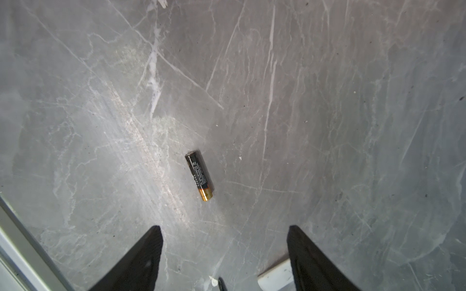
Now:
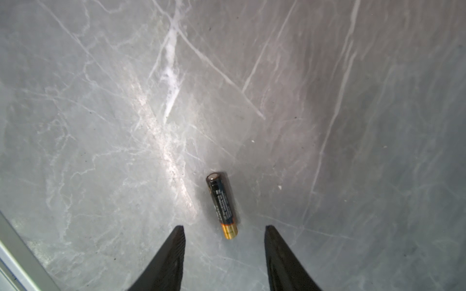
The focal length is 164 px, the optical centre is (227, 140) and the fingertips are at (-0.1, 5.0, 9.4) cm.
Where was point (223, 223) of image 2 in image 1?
[200, 188]
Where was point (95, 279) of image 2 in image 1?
[96, 258]
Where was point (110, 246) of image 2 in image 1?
[110, 225]
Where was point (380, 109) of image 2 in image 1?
[298, 96]
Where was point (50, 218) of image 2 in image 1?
[56, 206]
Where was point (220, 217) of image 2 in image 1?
[197, 184]
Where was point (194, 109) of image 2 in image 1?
[172, 106]
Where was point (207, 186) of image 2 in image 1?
[186, 162]
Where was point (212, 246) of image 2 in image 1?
[194, 212]
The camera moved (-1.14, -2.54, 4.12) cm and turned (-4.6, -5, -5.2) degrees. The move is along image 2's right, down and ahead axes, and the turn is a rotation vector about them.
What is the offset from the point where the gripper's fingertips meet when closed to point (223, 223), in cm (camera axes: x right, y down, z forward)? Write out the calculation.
Same point in image 1: (200, 188)
Lens distortion: small
With the camera's turn undone = (200, 188) rotated by (4.6, 5, 5.2) degrees = (211, 172)
Shift in y = 172 − 223 = -51 px
Pixels from centre = 172 − 140 = 32 px
Depth = (focal length × move down − pixels from centre × move ahead) ÷ shift = (164 × (-2.54) − 32 × 4.12) ÷ (-51) = (-416.56 − 131.84) ÷ (-51) = -548.4 ÷ (-51) = 10.8 cm
Right of the camera ≈ -0.3 cm
Down from the camera ≈ 5.1 cm
Offset = (right, down, depth) − fingertips = (-0.3, 5.1, 10.8) − (-0.1, 5.0, 9.4) = (-0.2, 0.1, 1.4) cm
Between the fingers? maybe
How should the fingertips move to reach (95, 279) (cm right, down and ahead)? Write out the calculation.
Same point in image 1: (96, 258)
Lens distortion: small
With the camera's turn undone = (96, 258) rotated by (4.6, 5, 5.2) degrees = (115, 222)
Shift in y = 222 − 279 = -57 px
Pixels from centre = 222 − 140 = 82 px
Depth = (focal length × move down − pixels from centre × move ahead) ÷ shift = (164 × (-2.54) − 82 × 4.12) ÷ (-57) = (-416.56 − 337.84) ÷ (-57) = -754.4 ÷ (-57) = 13.2 cm
Right of the camera ≈ -10.7 cm
Down from the camera ≈ 10.5 cm
Offset = (right, down, depth) − fingertips = (-10.7, 10.5, 13.2) − (-0.1, 5.0, 9.4) = (-10.6, 5.5, 3.8) cm
Between the fingers? no
